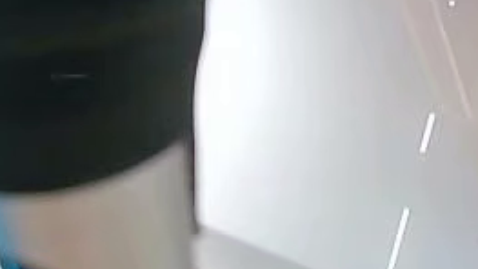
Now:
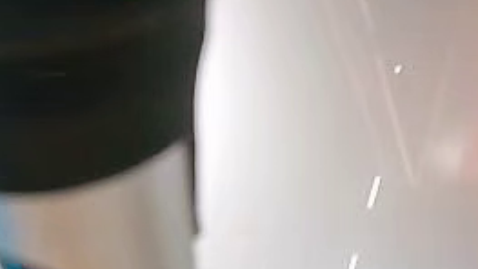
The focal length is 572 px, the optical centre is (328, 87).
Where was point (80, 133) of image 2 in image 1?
on the gripper
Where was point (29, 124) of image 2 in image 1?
on the gripper
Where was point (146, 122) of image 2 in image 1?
on the gripper
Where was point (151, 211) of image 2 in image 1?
on the gripper
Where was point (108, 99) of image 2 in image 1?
on the gripper
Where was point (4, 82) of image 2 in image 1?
on the gripper
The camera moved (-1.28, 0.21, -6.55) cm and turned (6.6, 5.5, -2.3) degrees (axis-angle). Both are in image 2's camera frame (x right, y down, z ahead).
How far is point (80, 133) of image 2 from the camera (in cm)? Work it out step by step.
In image 1: it moves with the camera, so can't triangulate
Depth by eye ~ 6.1 cm
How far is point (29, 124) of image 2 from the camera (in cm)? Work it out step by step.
In image 1: it moves with the camera, so can't triangulate
Depth by eye ~ 6.0 cm
